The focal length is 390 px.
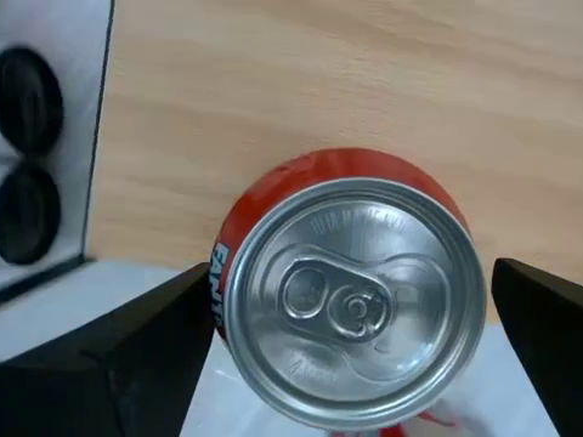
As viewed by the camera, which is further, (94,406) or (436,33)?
(436,33)

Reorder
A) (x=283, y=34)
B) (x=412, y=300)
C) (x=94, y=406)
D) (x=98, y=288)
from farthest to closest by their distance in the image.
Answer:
(x=98, y=288)
(x=283, y=34)
(x=412, y=300)
(x=94, y=406)

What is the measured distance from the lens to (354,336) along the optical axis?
90 millimetres

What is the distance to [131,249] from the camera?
201 millimetres

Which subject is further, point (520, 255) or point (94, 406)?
point (520, 255)

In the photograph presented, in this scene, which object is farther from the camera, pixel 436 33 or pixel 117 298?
pixel 117 298

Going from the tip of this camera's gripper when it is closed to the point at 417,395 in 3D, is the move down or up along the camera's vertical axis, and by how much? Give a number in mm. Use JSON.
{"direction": "down", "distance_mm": 23}

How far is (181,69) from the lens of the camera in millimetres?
191

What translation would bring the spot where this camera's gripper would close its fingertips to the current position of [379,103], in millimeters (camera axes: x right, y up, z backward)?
(26, 76, -86)

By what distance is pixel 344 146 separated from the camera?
0.644 feet

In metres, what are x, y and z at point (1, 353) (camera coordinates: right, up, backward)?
(-0.178, -0.084, -0.253)

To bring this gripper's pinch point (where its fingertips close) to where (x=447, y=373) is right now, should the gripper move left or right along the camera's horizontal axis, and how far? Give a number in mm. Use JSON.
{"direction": "right", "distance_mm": 19}

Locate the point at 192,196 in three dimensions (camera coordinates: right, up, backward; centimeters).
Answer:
(-4.9, 1.1, -19.8)

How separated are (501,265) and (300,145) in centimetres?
12.1

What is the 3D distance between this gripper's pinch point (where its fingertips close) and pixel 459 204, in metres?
0.12

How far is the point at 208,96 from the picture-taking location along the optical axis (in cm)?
19.2

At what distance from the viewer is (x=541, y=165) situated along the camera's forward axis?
0.20 meters

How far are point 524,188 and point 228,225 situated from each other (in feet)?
0.58

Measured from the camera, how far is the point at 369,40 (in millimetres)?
190

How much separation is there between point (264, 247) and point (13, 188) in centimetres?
17.9

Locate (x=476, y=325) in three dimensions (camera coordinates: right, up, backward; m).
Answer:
(0.044, -0.026, -0.090)

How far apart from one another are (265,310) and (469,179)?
155mm

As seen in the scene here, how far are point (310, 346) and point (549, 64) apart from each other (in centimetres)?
19.7

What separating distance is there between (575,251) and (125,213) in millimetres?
241

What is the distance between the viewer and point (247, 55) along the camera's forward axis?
0.625ft

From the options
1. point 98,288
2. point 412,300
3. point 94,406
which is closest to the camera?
point 94,406

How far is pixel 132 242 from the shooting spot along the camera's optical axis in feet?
0.66
